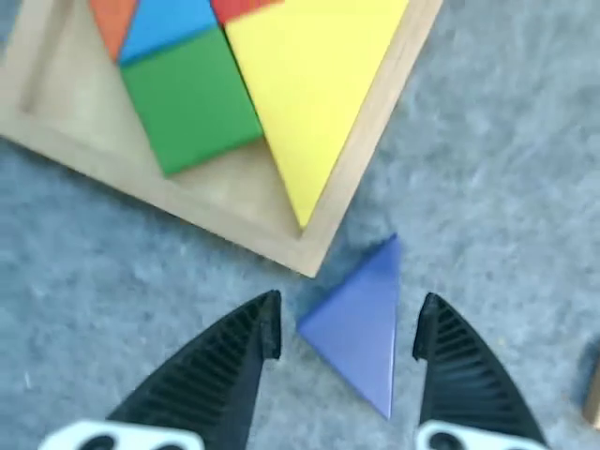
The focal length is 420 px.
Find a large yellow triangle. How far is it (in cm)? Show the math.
Location: (309, 55)
Endpoints: (237, 60), (356, 114)
Size in the image = √((356 − 237)² + (114 − 60)²) = 131 px
Actual size ≈ 4.1 cm
Distance = focal length × actual size ÷ size in the image = 420 × 4.1 ÷ 131 = 13.1 cm
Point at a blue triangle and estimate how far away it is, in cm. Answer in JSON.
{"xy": [351, 328], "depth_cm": 14.2}
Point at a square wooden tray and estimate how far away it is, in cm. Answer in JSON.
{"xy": [66, 107], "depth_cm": 14.3}
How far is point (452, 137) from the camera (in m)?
0.146
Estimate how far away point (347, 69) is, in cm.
13.5
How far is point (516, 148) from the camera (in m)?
0.146
